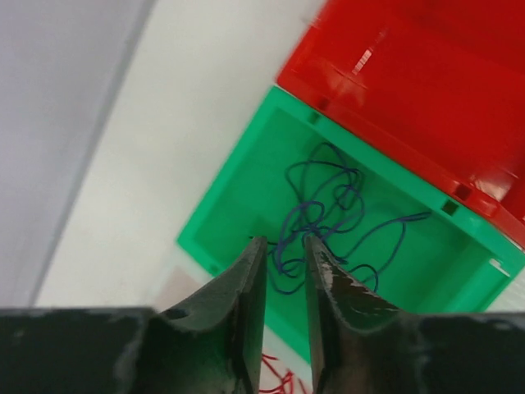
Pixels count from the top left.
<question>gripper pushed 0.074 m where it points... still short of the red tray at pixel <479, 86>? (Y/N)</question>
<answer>Y</answer>
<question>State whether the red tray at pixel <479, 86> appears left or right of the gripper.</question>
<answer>I'm going with right.</answer>
